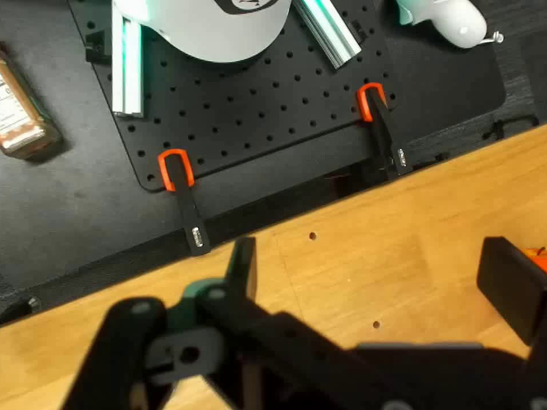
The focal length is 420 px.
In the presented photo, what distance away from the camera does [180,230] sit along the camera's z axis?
1.475 feet

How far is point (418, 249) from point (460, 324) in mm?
109

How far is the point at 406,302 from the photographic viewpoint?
1.615 feet

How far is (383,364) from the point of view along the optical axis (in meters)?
0.087

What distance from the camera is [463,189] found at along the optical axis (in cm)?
50.9

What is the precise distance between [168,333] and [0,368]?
405mm

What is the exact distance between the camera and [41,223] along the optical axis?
1.368 ft

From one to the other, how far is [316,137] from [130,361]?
41.5cm

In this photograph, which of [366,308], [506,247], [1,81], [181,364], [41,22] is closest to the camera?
[181,364]

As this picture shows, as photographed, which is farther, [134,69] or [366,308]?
[366,308]

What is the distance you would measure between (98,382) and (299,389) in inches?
1.56

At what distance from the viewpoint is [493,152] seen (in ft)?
1.698

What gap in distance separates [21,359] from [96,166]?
0.200 meters

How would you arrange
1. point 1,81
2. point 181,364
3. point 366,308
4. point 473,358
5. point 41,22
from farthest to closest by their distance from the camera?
point 366,308 > point 41,22 > point 1,81 > point 181,364 > point 473,358

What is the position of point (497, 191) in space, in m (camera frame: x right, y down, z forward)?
(0.284, -0.018, 0.518)

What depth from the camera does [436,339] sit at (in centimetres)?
49.9

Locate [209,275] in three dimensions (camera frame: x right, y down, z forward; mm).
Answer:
(-67, 75, 449)

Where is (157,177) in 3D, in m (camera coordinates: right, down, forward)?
(-0.118, -0.028, 0.433)

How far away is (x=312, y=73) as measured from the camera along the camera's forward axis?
18.47 inches

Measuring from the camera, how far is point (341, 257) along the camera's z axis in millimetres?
477

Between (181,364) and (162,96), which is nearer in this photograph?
(181,364)

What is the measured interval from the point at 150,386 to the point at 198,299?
2.5cm

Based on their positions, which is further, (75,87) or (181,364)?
(75,87)
